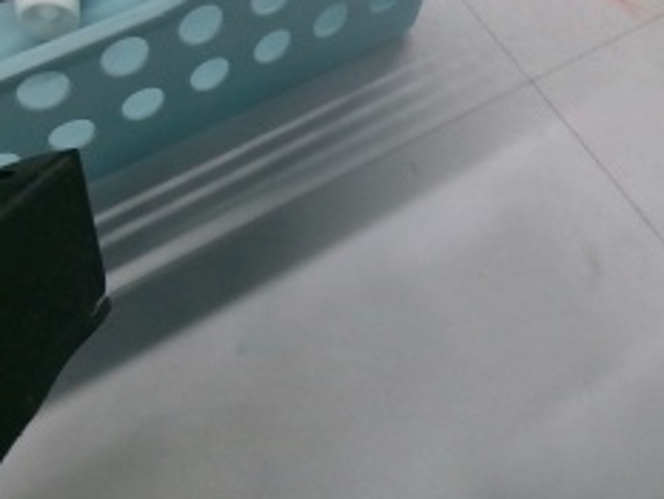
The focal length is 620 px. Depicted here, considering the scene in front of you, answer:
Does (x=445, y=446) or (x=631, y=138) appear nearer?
(x=445, y=446)

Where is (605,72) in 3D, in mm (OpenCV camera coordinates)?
(74, -48, 162)

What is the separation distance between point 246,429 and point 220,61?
0.245 ft

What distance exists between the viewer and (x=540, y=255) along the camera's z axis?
14.1cm

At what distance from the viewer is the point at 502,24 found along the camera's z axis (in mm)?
166

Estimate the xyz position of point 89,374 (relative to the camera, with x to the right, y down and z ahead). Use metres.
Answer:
(-0.048, 0.025, 0.127)

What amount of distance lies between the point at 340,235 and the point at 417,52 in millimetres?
57

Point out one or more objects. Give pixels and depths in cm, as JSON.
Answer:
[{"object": "blue basket", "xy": [189, 47], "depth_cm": 11.9}]

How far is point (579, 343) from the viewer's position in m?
0.133

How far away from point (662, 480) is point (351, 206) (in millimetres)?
87

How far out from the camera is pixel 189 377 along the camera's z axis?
0.419 feet

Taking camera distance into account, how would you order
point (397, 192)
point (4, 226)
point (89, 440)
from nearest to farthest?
point (4, 226) → point (89, 440) → point (397, 192)

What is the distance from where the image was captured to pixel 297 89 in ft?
0.508

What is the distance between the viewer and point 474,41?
0.536 ft

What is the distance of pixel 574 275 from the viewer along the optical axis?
0.457 ft

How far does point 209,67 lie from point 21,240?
0.069 m

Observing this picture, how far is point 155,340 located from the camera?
0.130 metres

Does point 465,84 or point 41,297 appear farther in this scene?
point 465,84
